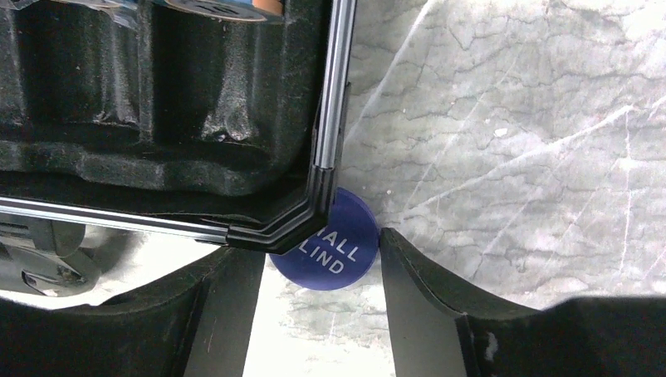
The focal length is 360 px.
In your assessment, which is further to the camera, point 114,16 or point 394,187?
point 394,187

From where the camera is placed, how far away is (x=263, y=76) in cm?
12.4

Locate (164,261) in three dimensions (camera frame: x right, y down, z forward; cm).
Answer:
(-7.7, 3.3, 16.4)

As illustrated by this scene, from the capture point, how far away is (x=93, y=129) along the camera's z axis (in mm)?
127

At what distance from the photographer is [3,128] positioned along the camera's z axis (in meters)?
0.12

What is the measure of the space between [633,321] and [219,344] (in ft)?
0.28

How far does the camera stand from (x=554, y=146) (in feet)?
0.45

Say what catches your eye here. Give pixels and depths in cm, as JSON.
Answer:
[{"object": "blue round button", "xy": [334, 254], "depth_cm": 15.1}]

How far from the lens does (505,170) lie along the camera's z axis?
14.2 cm

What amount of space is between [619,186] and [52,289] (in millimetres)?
234

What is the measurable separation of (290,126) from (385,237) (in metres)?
0.06

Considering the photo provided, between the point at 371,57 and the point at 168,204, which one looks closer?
the point at 168,204

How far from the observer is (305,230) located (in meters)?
0.10

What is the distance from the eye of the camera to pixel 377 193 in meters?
0.15

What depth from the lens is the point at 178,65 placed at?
118 mm

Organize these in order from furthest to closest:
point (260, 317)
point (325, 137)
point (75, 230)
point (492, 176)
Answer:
point (260, 317) > point (492, 176) > point (75, 230) > point (325, 137)

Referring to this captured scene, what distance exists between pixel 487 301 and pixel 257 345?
13.3 cm

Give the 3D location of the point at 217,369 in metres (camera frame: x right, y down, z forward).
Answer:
(-0.029, 0.046, 0.090)
